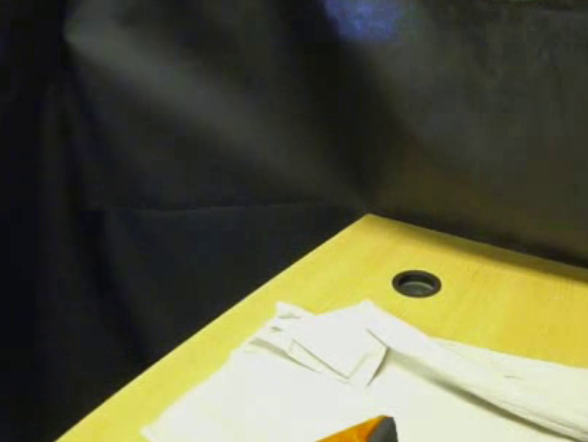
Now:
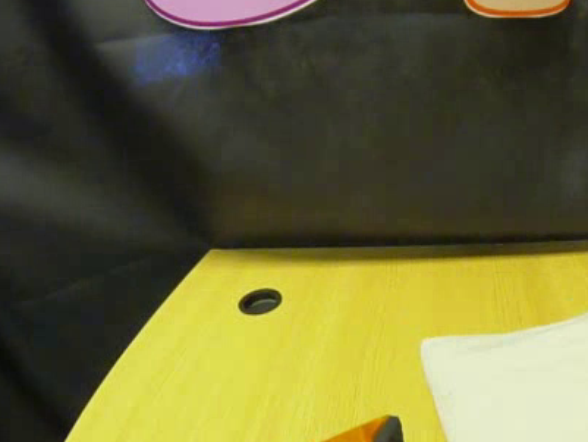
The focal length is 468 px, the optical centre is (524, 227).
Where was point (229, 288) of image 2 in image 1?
[382, 260]
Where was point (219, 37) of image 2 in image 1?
[458, 1]
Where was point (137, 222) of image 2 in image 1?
[302, 164]
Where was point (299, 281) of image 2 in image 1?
[462, 273]
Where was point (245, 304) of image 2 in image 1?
[398, 282]
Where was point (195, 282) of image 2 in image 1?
[345, 244]
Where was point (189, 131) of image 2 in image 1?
[394, 89]
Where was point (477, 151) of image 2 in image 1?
out of view
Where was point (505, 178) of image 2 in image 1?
out of view
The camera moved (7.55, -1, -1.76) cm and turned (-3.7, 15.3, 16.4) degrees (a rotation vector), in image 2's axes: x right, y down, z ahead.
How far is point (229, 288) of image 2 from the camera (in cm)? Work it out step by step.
Match in image 1: (382, 260)
Lens distortion: too large to triangulate
Depth by eye ≈ 49.0 cm
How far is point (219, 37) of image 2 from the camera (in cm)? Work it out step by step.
Match in image 1: (458, 1)
Lens distortion: too large to triangulate
Depth by eye ≈ 36.8 cm
